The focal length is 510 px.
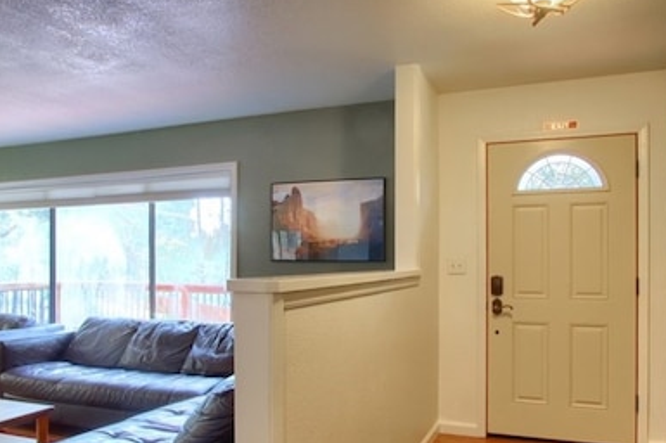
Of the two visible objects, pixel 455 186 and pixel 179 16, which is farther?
pixel 455 186

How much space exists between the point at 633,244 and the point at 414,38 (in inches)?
75.9

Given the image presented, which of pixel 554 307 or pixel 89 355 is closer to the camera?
pixel 554 307

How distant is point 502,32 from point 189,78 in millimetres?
1944

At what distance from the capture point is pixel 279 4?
2425mm

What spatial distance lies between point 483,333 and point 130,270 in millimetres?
3311

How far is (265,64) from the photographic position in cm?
318

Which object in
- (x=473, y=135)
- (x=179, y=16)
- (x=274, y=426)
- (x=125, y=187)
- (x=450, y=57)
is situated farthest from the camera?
(x=125, y=187)

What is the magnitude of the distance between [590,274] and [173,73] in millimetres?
2980

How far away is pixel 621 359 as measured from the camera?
318cm

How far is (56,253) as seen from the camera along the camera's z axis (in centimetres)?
530

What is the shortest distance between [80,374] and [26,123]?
7.34ft

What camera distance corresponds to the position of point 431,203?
11.3 feet

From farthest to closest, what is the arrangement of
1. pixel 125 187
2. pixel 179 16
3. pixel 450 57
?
pixel 125 187, pixel 450 57, pixel 179 16

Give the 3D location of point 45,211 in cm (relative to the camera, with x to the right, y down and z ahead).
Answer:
(-289, -8, 536)

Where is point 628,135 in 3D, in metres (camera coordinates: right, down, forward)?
(1.91, -0.55, 3.25)

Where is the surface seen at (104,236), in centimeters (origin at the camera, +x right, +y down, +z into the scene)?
(-219, 16, 507)

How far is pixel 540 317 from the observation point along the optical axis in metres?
3.39

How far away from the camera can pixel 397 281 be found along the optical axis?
8.67 feet

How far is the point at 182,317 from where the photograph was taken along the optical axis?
15.4 feet

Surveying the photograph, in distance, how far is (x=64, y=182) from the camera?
16.9 ft

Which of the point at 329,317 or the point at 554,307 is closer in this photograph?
the point at 329,317

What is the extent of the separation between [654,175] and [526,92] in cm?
98
